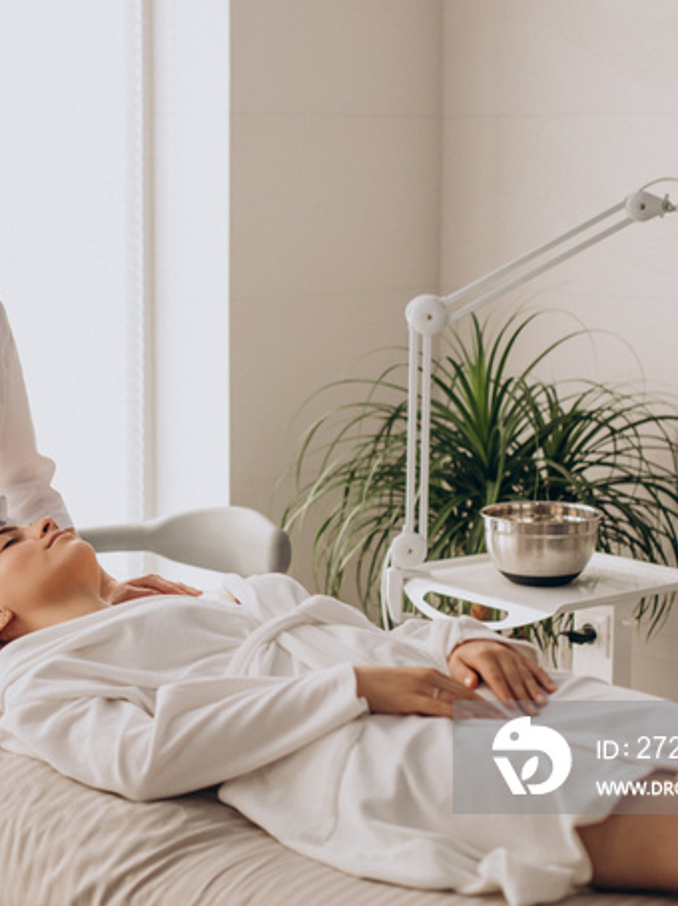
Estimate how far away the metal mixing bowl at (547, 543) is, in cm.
249.8
